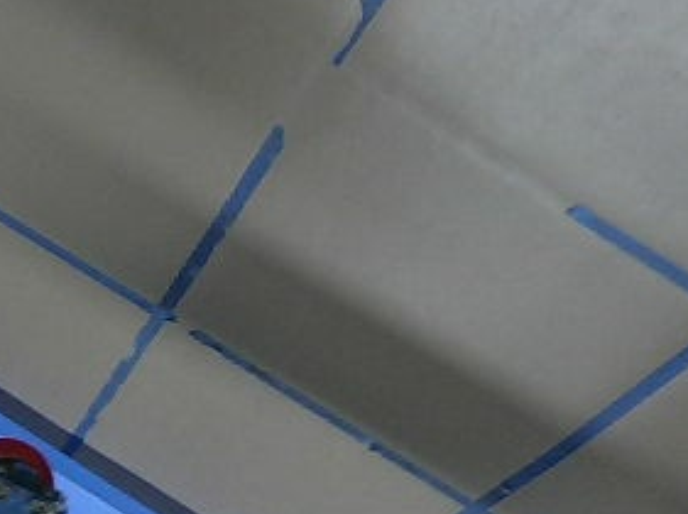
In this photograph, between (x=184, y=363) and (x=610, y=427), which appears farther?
(x=184, y=363)

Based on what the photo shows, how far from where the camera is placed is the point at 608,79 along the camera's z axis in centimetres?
51.5

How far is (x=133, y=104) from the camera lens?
1.979 ft

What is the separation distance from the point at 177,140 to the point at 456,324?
186 mm

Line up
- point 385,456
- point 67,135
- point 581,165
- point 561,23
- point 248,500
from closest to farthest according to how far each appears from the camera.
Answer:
1. point 561,23
2. point 581,165
3. point 67,135
4. point 385,456
5. point 248,500

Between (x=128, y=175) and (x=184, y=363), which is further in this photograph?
(x=184, y=363)

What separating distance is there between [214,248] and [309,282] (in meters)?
0.059

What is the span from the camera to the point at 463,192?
1.904 feet

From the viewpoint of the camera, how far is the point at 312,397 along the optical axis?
2.374 feet

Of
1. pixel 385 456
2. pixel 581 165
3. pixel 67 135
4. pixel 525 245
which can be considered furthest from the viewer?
pixel 385 456

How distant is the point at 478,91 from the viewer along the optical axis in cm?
53.8

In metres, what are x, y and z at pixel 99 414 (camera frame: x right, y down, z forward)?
(-0.177, 0.115, 0.809)

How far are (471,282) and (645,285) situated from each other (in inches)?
3.47

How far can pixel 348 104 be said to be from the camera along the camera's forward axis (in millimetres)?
563

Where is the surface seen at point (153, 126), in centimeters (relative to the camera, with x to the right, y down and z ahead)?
(-10.4, -7.2, 61.1)

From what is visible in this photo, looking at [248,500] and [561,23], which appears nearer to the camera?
[561,23]

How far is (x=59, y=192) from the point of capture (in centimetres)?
66.7

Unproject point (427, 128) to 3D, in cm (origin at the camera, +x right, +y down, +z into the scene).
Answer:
(4.0, -6.3, 56.0)

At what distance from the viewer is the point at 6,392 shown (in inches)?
32.67

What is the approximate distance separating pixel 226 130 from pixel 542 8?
0.593ft

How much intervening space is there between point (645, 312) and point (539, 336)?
0.059 m

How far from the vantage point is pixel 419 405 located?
2.292 feet

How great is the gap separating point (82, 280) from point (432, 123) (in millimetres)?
274
